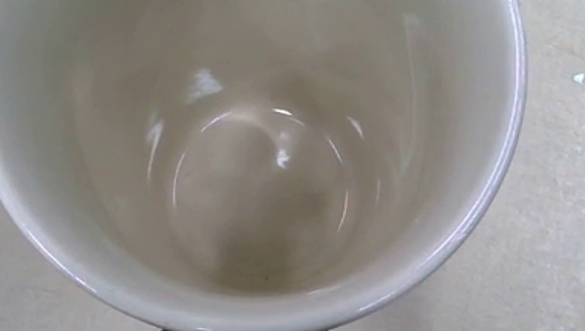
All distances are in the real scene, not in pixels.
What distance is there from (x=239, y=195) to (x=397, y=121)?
4.7 cm

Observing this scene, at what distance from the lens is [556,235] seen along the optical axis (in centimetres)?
29.5

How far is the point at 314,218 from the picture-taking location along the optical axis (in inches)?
6.66

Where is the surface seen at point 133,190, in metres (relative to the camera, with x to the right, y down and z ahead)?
(-0.037, 0.006, 0.154)

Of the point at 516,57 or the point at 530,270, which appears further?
the point at 530,270

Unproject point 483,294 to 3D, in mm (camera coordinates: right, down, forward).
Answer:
(84, 57, 287)

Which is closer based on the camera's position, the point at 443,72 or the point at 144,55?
the point at 443,72

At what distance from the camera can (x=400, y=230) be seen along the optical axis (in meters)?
0.13

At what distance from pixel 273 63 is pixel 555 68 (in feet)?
0.67

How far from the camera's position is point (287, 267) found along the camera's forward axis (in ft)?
0.54

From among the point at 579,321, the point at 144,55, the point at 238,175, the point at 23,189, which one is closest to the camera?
the point at 23,189

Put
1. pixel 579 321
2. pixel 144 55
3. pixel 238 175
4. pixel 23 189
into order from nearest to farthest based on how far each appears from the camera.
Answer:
pixel 23 189 → pixel 144 55 → pixel 238 175 → pixel 579 321

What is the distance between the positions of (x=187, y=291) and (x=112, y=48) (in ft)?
0.19

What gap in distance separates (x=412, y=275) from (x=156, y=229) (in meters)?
0.08

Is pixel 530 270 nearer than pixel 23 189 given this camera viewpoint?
No

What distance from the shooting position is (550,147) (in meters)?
0.31

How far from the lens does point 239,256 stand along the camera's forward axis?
0.548ft

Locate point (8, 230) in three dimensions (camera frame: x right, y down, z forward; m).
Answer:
(-0.130, 0.030, 0.296)

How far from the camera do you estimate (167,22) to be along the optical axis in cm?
14.6

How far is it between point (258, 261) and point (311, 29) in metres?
0.06

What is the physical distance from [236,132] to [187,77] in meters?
0.02

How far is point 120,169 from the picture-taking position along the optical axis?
0.492ft

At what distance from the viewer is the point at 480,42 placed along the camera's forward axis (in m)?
0.12
